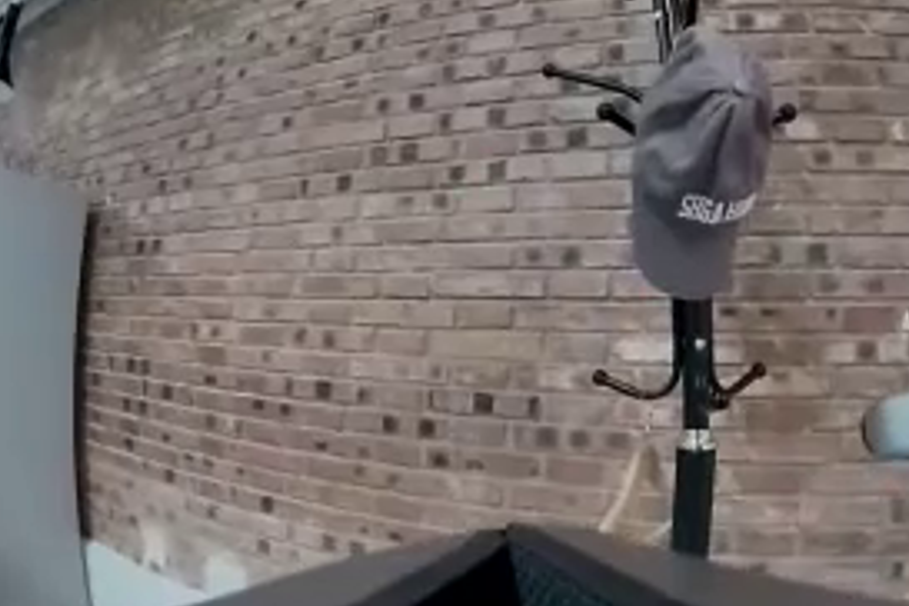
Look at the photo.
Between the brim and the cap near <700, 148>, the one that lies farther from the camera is the brim.
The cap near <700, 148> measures 13 cm across.
